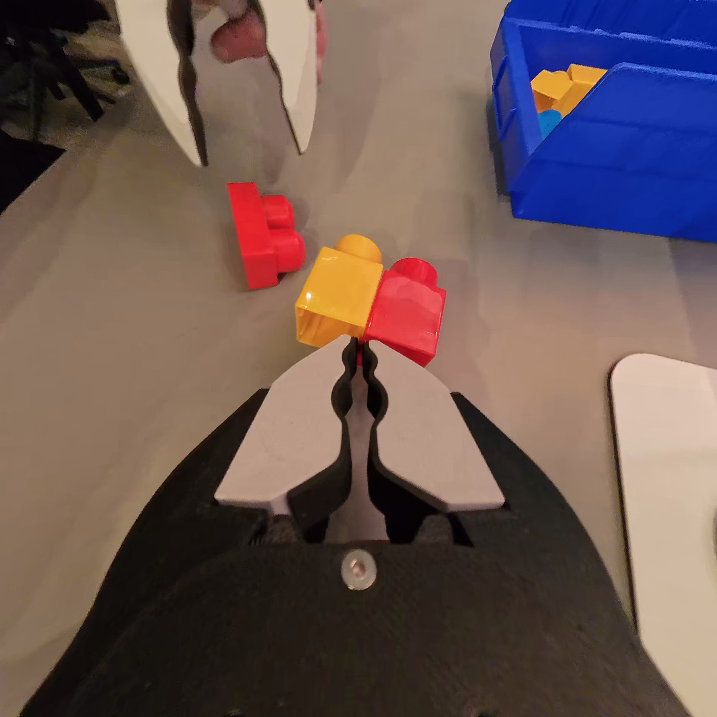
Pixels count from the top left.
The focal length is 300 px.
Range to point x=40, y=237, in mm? 210 mm
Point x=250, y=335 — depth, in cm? 19.0 cm
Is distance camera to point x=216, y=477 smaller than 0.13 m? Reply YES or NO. YES
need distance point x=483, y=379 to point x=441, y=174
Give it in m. 0.190 m
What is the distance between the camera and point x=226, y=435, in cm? 8.0 cm
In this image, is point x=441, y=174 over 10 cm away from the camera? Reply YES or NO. YES
